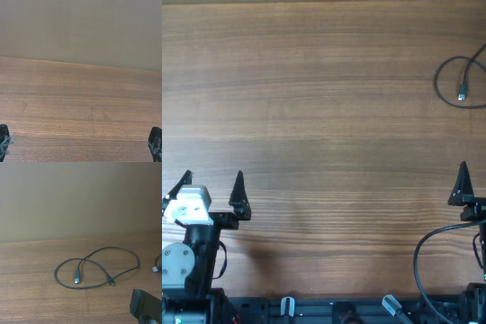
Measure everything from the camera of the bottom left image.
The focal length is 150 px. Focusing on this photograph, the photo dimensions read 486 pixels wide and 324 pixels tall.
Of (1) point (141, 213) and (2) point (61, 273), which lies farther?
(1) point (141, 213)

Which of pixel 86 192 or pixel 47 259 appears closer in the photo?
pixel 47 259

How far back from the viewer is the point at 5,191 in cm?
52.5

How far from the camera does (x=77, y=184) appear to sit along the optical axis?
55.6 cm

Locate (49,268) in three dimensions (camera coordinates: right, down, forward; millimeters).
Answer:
(-97, 77, 435)

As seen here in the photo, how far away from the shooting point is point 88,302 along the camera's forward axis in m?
0.321

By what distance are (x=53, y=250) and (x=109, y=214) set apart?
0.282 meters

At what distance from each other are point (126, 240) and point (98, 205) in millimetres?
182

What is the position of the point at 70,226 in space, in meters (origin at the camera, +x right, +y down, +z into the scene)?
(-0.047, -0.071, 0.627)

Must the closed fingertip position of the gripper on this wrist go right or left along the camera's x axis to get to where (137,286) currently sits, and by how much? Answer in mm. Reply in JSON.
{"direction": "right", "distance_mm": 146}

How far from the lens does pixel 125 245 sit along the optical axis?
1.862ft

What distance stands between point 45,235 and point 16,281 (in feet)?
0.935

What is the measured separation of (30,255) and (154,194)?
1.778ft

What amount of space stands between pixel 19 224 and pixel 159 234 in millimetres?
592

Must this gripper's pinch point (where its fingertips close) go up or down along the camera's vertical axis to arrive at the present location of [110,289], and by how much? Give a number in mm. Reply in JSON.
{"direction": "down", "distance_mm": 77}

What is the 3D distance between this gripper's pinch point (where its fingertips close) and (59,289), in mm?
277

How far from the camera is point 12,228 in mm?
592

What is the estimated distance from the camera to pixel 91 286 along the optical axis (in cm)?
36.7

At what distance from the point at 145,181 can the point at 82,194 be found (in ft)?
0.814

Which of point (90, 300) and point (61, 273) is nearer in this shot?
point (90, 300)

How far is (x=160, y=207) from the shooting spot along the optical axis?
646 millimetres

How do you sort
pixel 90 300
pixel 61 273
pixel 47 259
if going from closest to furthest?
1. pixel 90 300
2. pixel 61 273
3. pixel 47 259

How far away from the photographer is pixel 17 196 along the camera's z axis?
54.0 centimetres

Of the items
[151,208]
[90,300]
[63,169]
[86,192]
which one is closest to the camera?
[90,300]

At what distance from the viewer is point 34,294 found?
340 mm

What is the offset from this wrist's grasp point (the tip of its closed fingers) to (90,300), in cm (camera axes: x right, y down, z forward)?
(3.1, 9.3, 23.3)

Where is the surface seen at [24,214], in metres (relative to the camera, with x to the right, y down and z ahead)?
(-0.230, -0.115, 0.575)
